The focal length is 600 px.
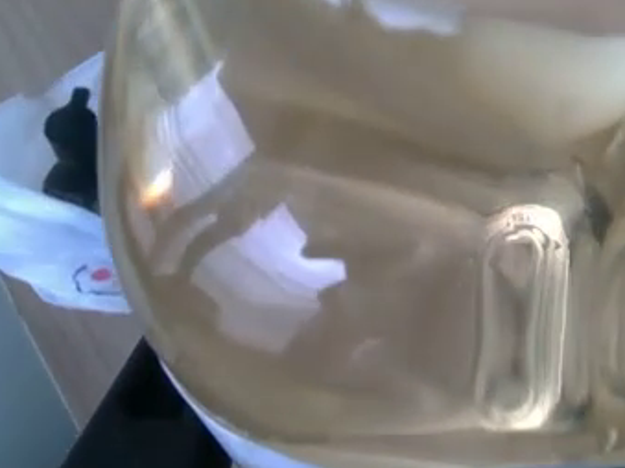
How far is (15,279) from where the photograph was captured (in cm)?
44.5

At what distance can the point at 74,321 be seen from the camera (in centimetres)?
43.5

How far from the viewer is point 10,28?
23.69 inches

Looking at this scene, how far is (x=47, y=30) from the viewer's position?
23.76 inches

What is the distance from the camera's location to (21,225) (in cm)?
37.2

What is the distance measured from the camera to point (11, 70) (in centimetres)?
57.0

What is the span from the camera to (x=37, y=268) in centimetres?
39.7

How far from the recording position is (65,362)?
41.7cm
